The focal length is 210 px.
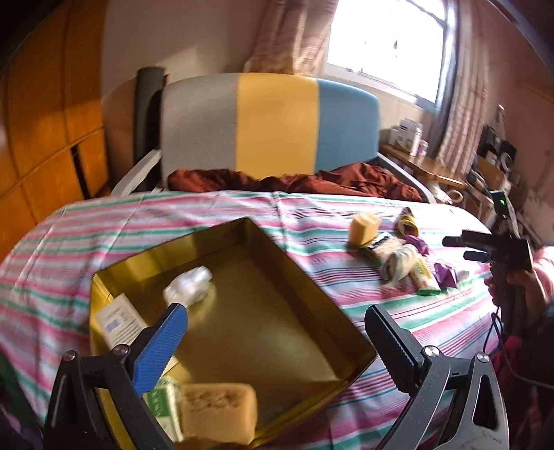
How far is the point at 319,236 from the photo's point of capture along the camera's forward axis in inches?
15.73

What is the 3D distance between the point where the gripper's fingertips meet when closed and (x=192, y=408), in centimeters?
14.2

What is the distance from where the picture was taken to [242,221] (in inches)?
13.22

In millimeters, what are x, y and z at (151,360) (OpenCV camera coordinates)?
(-51, 49, 67)

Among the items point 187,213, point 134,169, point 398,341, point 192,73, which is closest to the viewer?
point 398,341

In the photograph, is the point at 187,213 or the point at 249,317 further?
the point at 187,213

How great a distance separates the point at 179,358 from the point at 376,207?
558mm

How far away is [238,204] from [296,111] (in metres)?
0.684

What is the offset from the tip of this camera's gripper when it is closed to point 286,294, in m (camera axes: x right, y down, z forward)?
(0.016, 0.040, 0.164)

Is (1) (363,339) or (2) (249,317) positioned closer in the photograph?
(1) (363,339)

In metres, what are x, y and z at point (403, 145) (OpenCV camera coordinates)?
(0.868, -0.653, 1.140)

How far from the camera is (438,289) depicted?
0.301m

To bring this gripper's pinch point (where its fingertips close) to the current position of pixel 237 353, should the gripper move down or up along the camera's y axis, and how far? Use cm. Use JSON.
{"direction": "down", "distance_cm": 9.7}

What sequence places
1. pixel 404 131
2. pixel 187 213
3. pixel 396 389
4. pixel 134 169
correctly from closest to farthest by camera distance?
pixel 396 389 → pixel 187 213 → pixel 134 169 → pixel 404 131

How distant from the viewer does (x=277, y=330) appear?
25.2 cm

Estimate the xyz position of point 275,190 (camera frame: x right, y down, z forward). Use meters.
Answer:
(-0.001, -0.134, 0.539)

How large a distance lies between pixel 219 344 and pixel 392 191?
2.711 feet

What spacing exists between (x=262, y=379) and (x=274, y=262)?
0.169 metres

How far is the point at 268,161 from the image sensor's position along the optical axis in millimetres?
956

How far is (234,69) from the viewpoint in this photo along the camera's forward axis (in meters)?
0.869

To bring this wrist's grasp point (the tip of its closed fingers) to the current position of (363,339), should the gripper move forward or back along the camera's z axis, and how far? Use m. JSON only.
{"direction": "forward", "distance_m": 0.062}

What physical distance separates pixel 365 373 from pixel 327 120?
103.2 cm

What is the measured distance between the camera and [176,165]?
899mm

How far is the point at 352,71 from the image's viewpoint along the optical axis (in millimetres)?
1012

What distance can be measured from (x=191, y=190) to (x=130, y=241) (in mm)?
230

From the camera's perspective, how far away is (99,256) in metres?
0.310
